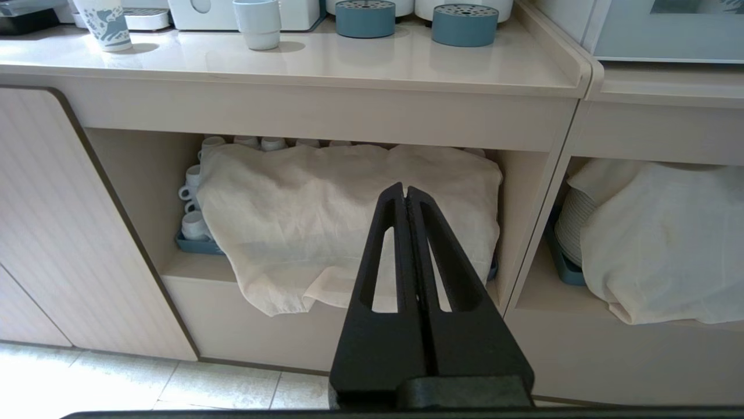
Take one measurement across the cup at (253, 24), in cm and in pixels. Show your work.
Actual span: about 7.3 cm
Edge pixels: (237, 26), (280, 22)
Span in the image = sqrt((280 - 237)^2 + (26 - 22)^2) = 43 px
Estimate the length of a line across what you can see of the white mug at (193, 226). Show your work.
Actual span: about 7.7 cm
Edge pixels: (187, 213), (199, 240)
Span in the image = sqrt((199 - 187)^2 + (240 - 213)^2) = 30 px
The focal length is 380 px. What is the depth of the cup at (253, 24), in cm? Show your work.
Distance = focal length * actual span / span in the image = 380 * 7.3 / 43 = 64.5 cm
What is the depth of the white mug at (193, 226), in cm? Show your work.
Distance = focal length * actual span / span in the image = 380 * 7.7 / 30 = 97.5 cm
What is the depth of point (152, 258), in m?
0.918
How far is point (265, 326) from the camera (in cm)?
101.5
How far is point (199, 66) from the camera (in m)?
0.617
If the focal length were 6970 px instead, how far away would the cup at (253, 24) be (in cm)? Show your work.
Distance = focal length * actual span / span in the image = 6970 * 7.3 / 43 = 1183.3 cm
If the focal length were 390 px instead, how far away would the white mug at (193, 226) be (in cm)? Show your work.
Distance = focal length * actual span / span in the image = 390 * 7.7 / 30 = 100.1 cm
